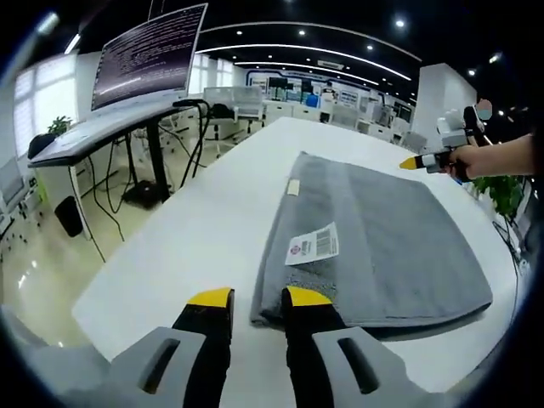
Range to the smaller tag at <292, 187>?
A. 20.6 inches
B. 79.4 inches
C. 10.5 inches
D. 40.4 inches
C
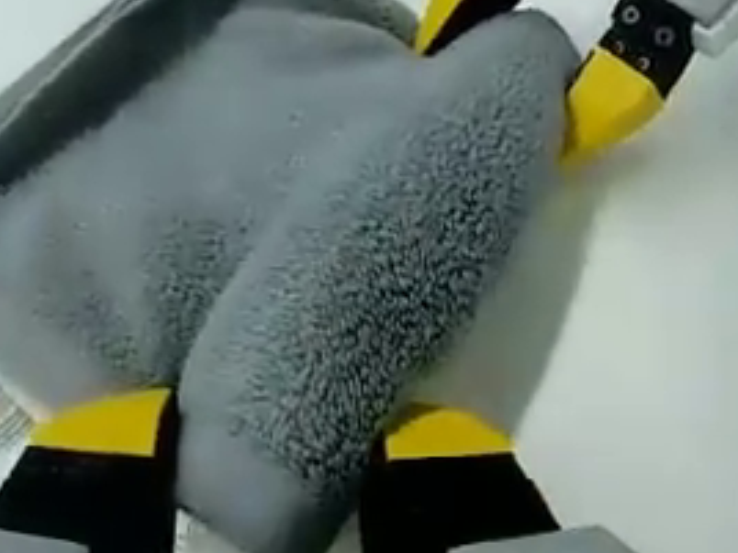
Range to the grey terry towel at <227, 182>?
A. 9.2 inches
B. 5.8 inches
B
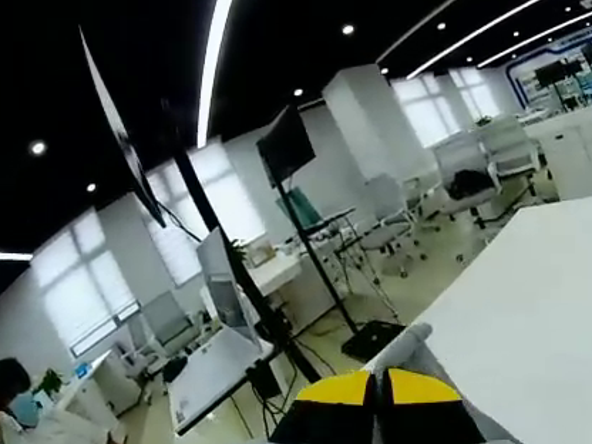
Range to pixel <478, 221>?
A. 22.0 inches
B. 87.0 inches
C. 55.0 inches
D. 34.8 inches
B
